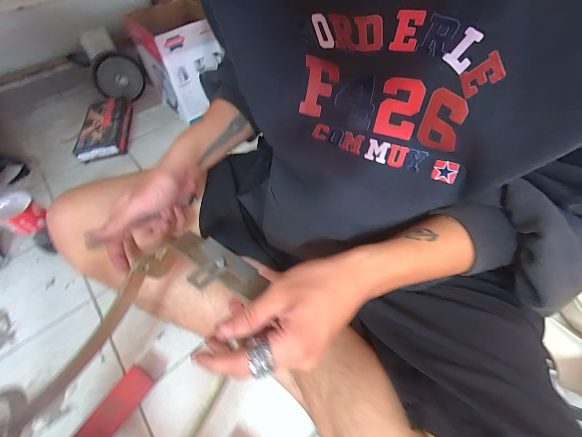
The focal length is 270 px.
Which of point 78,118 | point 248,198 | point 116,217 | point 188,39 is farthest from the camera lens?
point 78,118

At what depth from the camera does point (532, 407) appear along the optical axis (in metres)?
0.22

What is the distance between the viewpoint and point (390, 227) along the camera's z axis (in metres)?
0.29

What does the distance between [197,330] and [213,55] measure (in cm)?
64.7

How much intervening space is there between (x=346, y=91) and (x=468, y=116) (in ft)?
0.37

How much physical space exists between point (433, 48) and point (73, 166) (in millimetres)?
793

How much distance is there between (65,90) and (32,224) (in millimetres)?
551

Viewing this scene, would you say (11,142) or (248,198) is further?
(11,142)

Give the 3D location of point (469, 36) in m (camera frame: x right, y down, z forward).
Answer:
(0.123, -0.126, 0.188)

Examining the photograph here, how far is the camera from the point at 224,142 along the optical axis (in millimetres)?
382

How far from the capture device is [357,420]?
0.25 metres

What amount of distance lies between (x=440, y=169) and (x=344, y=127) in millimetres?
104

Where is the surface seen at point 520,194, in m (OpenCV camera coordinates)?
(0.190, -0.020, 0.225)

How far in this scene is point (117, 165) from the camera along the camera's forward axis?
0.68 metres

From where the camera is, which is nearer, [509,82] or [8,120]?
[509,82]

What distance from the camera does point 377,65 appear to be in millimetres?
231

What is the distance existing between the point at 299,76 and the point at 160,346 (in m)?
0.44

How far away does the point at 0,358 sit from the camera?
0.42 metres

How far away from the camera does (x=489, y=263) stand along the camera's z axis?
0.25 metres

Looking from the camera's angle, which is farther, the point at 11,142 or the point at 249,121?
the point at 11,142

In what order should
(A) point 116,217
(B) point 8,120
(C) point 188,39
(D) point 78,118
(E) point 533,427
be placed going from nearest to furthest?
(E) point 533,427 < (A) point 116,217 < (C) point 188,39 < (B) point 8,120 < (D) point 78,118

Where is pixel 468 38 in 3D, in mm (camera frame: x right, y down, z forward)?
(123, -125, 189)

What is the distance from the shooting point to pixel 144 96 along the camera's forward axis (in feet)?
2.65
